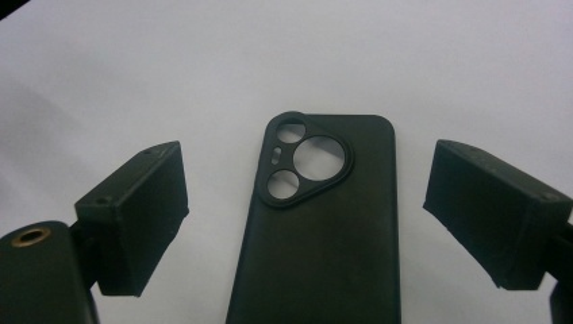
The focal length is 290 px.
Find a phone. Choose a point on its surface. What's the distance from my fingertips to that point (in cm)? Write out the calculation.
Where the fingertips would meet: pixel (309, 178), depth ~ 11.2 cm
Phone: pixel (316, 276), depth ~ 13.6 cm
Ahead = object depth - fingertip depth = 13.6 - 11.2 = 2.4 cm
Right of the fingertips ~ 0.5 cm
Down from the fingertips ~ 4.6 cm
Total distance = sqrt(ahead**2 + right**2 + down**2) = sqrt(2.4**2 + 0.5**2 + 4.6**2) = 5.2 cm
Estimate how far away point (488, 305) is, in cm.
12.7
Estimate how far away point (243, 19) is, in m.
0.261
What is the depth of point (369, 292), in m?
0.129
